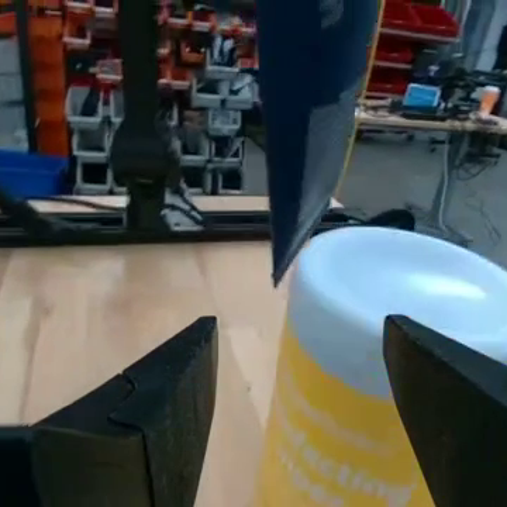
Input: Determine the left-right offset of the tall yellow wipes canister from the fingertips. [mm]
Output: 41 mm to the right
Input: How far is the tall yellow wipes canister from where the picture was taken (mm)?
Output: ~197 mm
